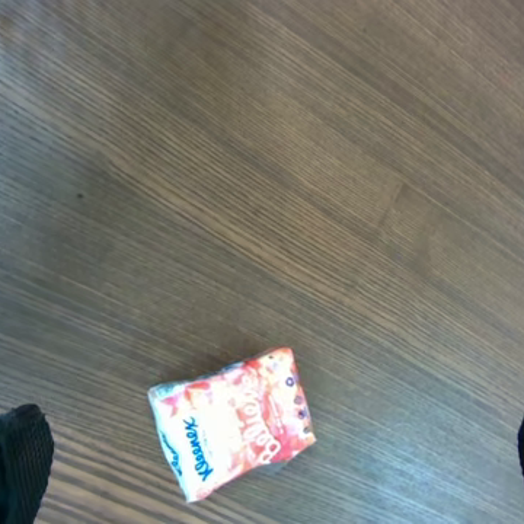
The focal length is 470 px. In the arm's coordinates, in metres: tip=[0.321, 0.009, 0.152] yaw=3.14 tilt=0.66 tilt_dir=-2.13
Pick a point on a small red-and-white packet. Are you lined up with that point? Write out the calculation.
Small red-and-white packet: at (230, 415)
Where the gripper would land if lowered vertically: (166, 353)
Gap right in the picture ~ 0.025 m
Gap up in the picture ~ -0.026 m
Picture right, in the arm's axes = (cos(yaw), sin(yaw)) = (cos(3.14), sin(3.14)) = (-1.000, 0.002)
Picture up, in the arm's axes = (-sin(yaw), cos(yaw)) = (-0.002, -1.000)
Move = gap right * picture right + gap up * picture up = 0.025 * (-1.000, 0.002) + (-0.026) * (-0.002, -1.000) = (-0.025, 0.026) m
New position = tip + move = (0.321, 0.009) + (-0.025, 0.026) = (0.296, 0.035) m
Distance to move = sqrt((-0.025)**2 + 0.026**2) = 0.036 m
Lined up (within 0.02 m)? 0.036 >= 0.02, so no
